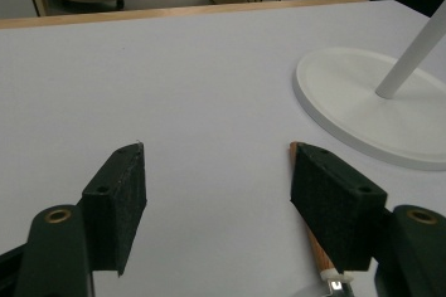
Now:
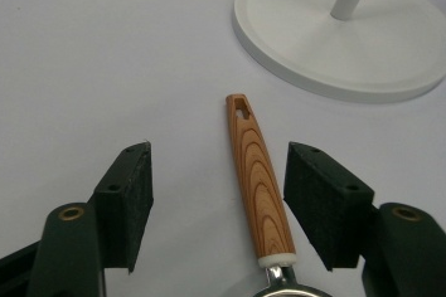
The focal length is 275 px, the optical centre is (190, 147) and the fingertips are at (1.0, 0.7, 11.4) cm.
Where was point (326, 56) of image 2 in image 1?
[373, 124]
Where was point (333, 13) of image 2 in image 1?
[377, 92]
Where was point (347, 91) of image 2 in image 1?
[390, 154]
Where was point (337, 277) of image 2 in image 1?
out of view
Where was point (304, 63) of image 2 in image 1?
[354, 127]
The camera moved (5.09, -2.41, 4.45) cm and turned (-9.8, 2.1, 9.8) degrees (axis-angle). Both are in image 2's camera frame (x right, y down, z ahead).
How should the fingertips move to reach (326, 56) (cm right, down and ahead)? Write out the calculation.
Same point in image 1: (373, 124)
Lens distortion: small
Without the rotation = (373, 124) rotated by (9.8, -2.1, -9.8) degrees = (355, 46)
Parallax in x = 355 - 326 = 29 px
Pixels from centre = 355 - 190 = 165 px
Depth = (focal length * move right - pixels from centre * move ahead) / parallax = (275 * 5.09 - 165 * 4.45) / 29 = (1399.75 - 734.25) / 29 = 665.5 / 29 = 22.9 cm
Right of the camera ~ 11.4 cm
Down from the camera ~ -7.8 cm
Offset = (right, down, depth) - fingertips = (11.4, -7.8, 22.9) - (1.0, 0.7, 11.4) = (10.4, -8.5, 11.5) cm
If I closed now, would that point be between the fingertips? no
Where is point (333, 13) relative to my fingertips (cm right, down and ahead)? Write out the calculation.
Same point in image 1: (377, 92)
Lens distortion: small
Without the rotation = (377, 92) rotated by (9.8, -2.1, -9.8) degrees = (357, 11)
Parallax in x = 357 - 333 = 24 px
Pixels from centre = 357 - 190 = 167 px
Depth = (focal length * move right - pixels from centre * move ahead) / parallax = (275 * 5.09 - 167 * 4.45) / 24 = (1399.75 - 743.15) / 24 = 656.6 / 24 = 27.4 cm
Right of the camera ~ 14.4 cm
Down from the camera ~ -13.6 cm
Offset = (right, down, depth) - fingertips = (14.4, -13.6, 27.4) - (1.0, 0.7, 11.4) = (13.4, -14.3, 16.0) cm
If I closed now, would that point be between the fingertips? no
